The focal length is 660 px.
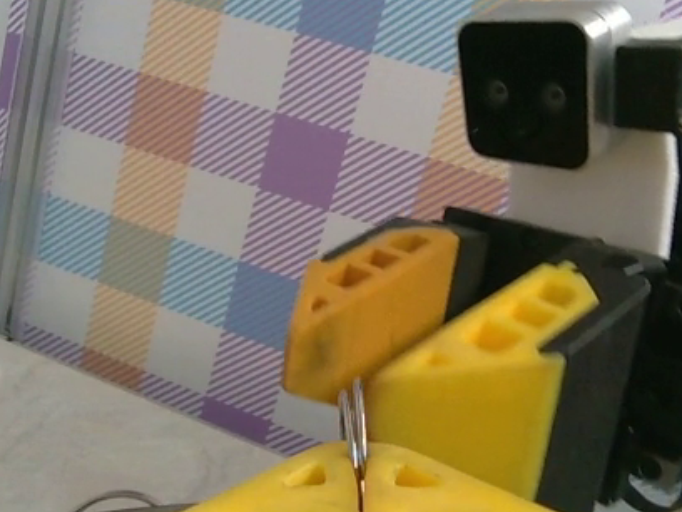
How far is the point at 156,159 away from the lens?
77.7 cm

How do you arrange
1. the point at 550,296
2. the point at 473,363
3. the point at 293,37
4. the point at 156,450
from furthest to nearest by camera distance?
the point at 293,37 → the point at 156,450 → the point at 550,296 → the point at 473,363

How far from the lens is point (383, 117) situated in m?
0.697

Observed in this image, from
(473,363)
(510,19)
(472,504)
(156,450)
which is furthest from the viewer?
(156,450)

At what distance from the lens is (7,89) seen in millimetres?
763

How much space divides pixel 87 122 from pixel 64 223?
13.0 centimetres

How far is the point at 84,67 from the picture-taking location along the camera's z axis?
2.559ft

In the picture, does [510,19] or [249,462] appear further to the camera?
[249,462]

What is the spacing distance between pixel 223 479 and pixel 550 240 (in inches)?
20.99

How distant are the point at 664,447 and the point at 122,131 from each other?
0.729 meters

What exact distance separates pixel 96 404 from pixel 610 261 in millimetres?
647

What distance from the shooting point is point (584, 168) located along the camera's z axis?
177 millimetres

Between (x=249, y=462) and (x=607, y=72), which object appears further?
(x=249, y=462)

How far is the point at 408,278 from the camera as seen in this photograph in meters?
0.165

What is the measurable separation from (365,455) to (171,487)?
57.2cm

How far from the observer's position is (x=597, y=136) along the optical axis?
6.71 inches

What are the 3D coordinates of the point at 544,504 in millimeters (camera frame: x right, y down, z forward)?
(41, 50, 132)

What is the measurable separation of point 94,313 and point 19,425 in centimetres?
22.2

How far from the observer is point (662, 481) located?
0.561 ft

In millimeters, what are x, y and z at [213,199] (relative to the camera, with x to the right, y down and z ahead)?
(-149, -66, 767)

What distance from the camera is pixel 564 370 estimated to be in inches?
4.87

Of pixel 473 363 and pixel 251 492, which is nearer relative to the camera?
pixel 251 492

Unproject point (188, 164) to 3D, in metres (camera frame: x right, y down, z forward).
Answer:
(-0.178, -0.107, 0.767)
